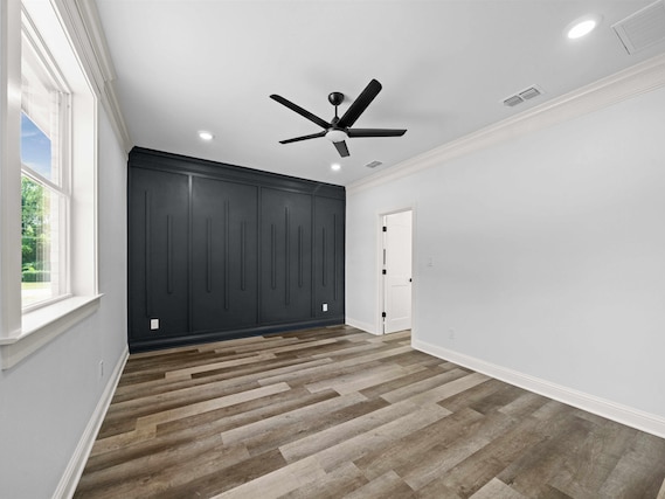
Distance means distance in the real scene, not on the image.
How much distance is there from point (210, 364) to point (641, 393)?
394cm

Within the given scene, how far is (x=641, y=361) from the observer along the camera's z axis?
2059 mm

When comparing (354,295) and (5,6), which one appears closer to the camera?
(5,6)

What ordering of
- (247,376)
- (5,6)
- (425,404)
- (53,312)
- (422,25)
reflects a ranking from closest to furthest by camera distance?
(5,6) → (53,312) → (422,25) → (425,404) → (247,376)

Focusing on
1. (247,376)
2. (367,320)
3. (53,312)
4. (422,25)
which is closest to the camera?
(53,312)

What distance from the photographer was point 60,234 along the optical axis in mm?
1785

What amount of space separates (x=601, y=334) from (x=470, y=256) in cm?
129

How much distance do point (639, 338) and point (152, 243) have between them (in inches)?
200

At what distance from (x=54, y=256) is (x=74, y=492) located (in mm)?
1313

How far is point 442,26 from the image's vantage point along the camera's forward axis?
173 cm

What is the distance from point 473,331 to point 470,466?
172cm

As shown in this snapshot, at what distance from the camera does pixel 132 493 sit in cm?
148

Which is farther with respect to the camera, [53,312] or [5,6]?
[53,312]

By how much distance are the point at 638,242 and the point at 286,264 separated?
413 centimetres

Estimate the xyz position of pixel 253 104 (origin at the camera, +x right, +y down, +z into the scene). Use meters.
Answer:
(-0.73, -1.35, 2.60)

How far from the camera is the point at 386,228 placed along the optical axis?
4.68 m

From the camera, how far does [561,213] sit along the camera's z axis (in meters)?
2.49

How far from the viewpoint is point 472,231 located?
3211 mm

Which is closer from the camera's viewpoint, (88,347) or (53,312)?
(53,312)

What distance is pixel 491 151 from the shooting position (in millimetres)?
3029

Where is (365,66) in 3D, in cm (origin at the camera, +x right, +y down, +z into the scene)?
(25, -136, 206)

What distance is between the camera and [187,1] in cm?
158

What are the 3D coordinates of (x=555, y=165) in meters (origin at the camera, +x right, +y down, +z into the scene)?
(2.06, -0.77, 2.54)
